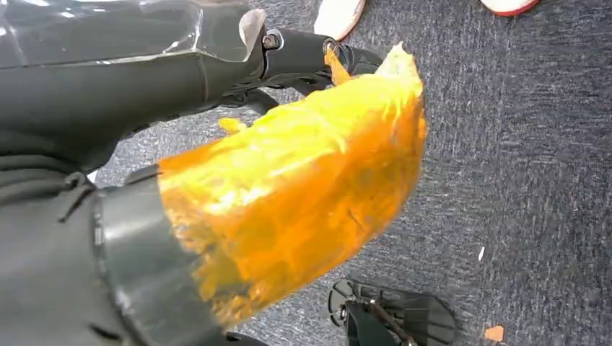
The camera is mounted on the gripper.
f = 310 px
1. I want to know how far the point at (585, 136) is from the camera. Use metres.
I'd estimate 0.436 metres.
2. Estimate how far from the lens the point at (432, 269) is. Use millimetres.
509 millimetres or so.
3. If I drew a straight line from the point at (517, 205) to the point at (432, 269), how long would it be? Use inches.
6.4 inches or so.
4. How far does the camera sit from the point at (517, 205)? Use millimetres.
It's about 464 millimetres away.
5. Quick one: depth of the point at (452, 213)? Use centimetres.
Somewhere near 50.7 centimetres.
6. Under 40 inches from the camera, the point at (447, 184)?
Yes
